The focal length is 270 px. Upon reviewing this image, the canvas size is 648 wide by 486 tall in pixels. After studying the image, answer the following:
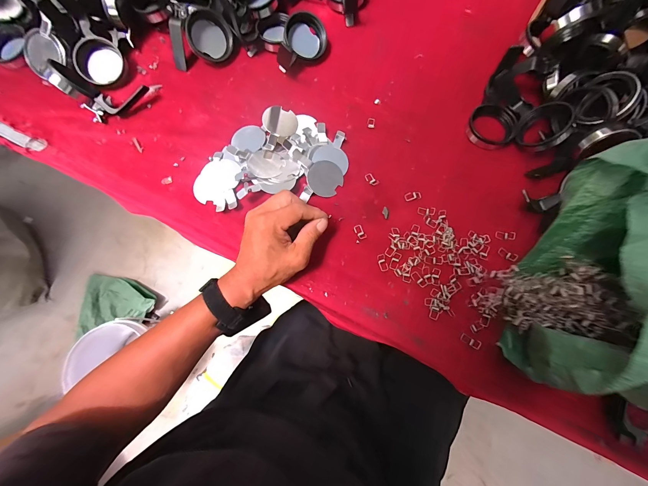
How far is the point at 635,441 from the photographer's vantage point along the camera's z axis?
1.055 ft

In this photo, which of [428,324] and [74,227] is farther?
[74,227]

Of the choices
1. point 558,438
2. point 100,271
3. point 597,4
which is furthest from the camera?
point 100,271

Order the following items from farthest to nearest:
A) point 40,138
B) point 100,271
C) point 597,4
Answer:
point 100,271
point 40,138
point 597,4

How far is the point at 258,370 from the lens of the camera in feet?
1.528

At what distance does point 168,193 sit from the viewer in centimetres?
42.5

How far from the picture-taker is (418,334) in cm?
37.0

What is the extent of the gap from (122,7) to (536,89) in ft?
2.256

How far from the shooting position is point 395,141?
0.440 metres

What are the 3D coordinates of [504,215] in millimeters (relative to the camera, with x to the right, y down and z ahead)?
(269, -41, 407)

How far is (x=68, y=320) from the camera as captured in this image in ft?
3.885

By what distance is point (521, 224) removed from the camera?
0.400m

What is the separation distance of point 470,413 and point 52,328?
1750 millimetres

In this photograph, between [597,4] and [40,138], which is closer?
[597,4]

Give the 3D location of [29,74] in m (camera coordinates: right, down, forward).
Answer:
(-0.504, -0.289, 0.468)

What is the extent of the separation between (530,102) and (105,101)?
2.251ft

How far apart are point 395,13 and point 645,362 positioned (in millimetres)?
614

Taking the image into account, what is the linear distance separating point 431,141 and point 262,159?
0.271 metres

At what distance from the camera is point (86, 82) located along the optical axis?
0.454 metres

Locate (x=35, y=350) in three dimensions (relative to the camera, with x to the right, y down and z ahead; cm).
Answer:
(-124.2, 46.1, 117.5)

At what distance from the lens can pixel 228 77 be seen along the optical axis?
0.476 metres

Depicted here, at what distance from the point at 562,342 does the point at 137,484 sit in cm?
40.3

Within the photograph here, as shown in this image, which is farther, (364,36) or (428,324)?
(364,36)
